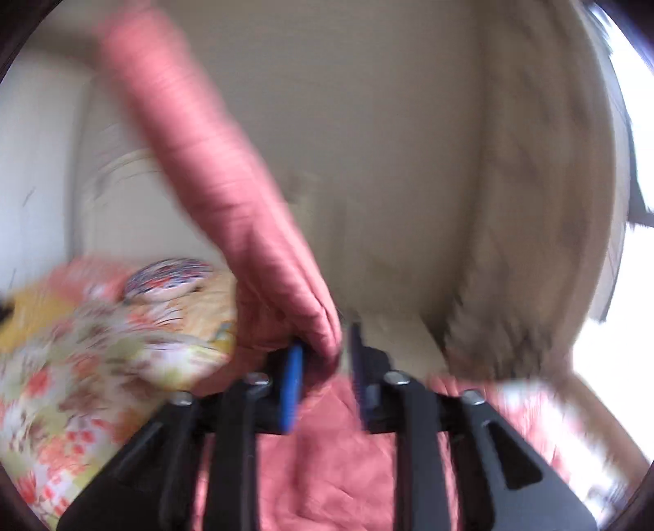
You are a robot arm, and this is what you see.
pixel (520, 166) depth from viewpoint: 60.1 centimeters
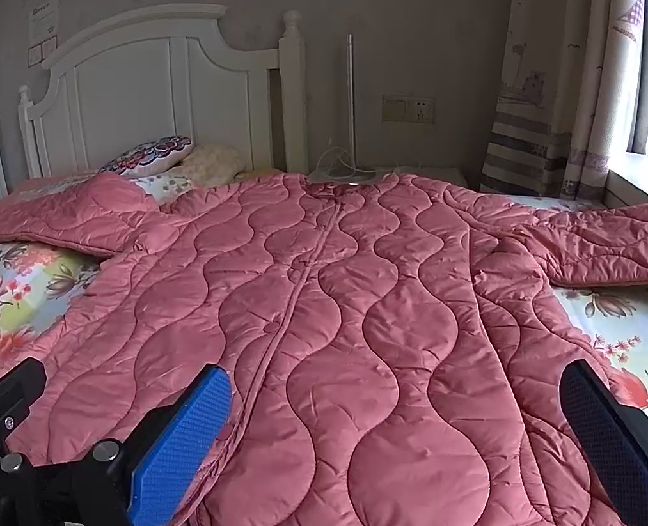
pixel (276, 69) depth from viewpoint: 118.9 centimeters
